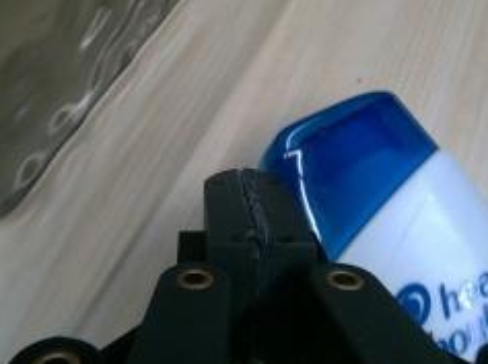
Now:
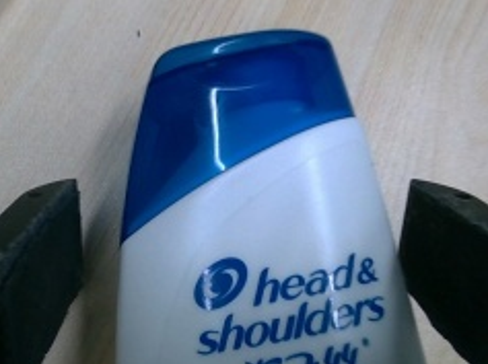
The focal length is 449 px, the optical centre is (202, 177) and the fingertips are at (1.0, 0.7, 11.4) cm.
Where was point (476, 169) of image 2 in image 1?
out of view
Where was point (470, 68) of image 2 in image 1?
out of view
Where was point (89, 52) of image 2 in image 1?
[323, 95]
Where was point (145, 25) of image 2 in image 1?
[363, 74]
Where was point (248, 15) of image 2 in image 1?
[440, 70]
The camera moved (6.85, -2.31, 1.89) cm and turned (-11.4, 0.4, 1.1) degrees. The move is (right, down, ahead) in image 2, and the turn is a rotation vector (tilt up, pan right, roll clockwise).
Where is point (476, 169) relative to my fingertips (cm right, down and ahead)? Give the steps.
In image 1: out of view, so can't triangulate
Estimated depth ≈ 12.3 cm
Right of the camera = (x - centre x) × depth / focal length = (476 - 202) × 12.3 / 449 = 7.5 cm
Down from the camera = (y - centre y) × depth / focal length = (169 - 177) × 12.3 / 449 = -0.2 cm
Offset = (right, down, depth) - fingertips = (7.5, -0.2, 12.3) - (1.0, 0.7, 11.4) = (6.5, -0.9, 0.9) cm
Between the fingers? no
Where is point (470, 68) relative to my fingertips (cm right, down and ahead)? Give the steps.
In image 1: out of view, so can't triangulate
Estimated depth ≈ 13.0 cm
Right of the camera = (x - centre x) × depth / focal length = (470 - 202) × 13.0 / 449 = 7.8 cm
Down from the camera = (y - centre y) × depth / focal length = (68 - 177) × 13.0 / 449 = -3.2 cm
Offset = (right, down, depth) - fingertips = (7.8, -3.2, 13.0) - (1.0, 0.7, 11.4) = (6.8, -3.9, 1.6) cm
Between the fingers? no
